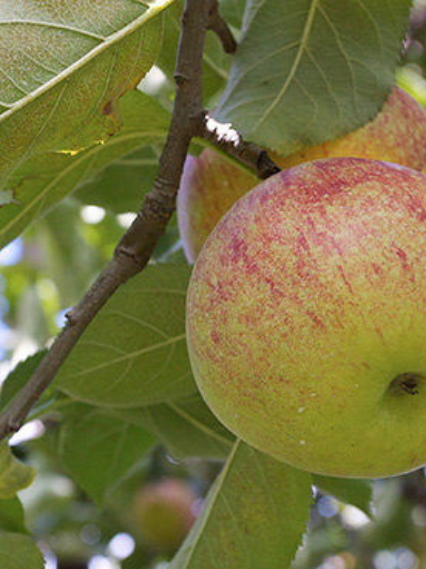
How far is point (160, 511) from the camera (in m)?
2.839
